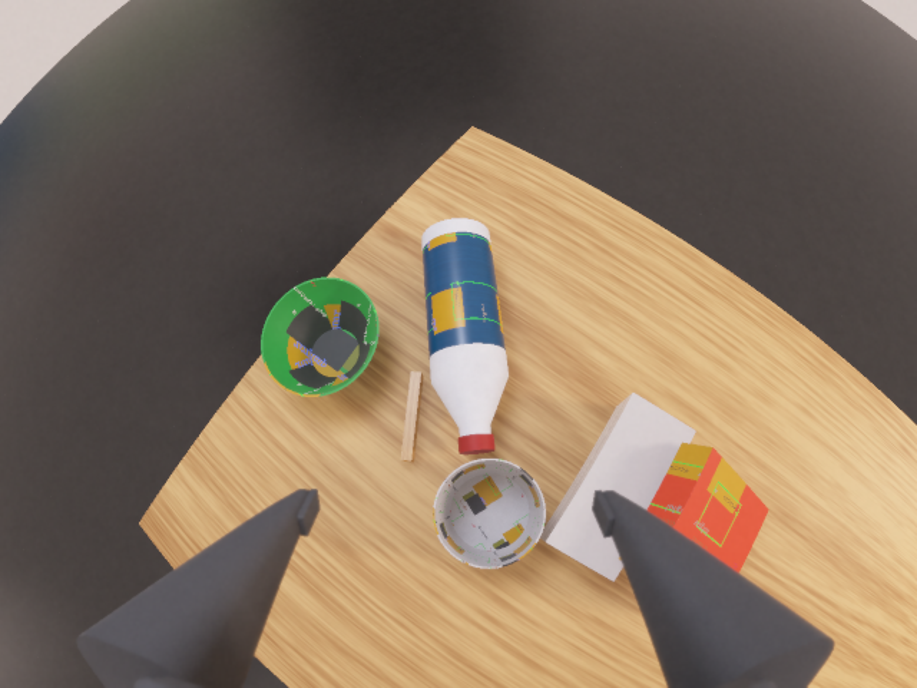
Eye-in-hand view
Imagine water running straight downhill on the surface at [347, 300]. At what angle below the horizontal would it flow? Roughly 60 deg.
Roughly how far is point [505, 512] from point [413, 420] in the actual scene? Roughly 11.5 cm.
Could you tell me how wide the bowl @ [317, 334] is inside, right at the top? Roughly 11.0 cm.
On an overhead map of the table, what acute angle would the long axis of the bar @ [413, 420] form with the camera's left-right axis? Roughly 85 deg.
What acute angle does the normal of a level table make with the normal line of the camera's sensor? Roughly 20 deg.
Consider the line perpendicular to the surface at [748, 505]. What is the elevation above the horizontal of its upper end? Roughly 60 deg.
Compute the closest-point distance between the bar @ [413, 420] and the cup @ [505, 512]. Roughly 4.2 cm.
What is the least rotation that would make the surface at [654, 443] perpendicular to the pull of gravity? Roughly 0 deg.
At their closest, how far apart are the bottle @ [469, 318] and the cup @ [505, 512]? Roughly 0.9 cm.
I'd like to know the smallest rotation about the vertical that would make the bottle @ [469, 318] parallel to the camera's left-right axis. Roughly 85 deg.
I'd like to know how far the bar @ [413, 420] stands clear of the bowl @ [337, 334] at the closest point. Roughly 4.1 cm.
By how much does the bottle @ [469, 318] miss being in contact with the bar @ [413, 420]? Roughly 1.5 cm.
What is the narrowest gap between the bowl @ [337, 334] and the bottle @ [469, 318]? Roughly 4.2 cm.
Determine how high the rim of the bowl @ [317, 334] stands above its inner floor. Roughly 5.0 cm.
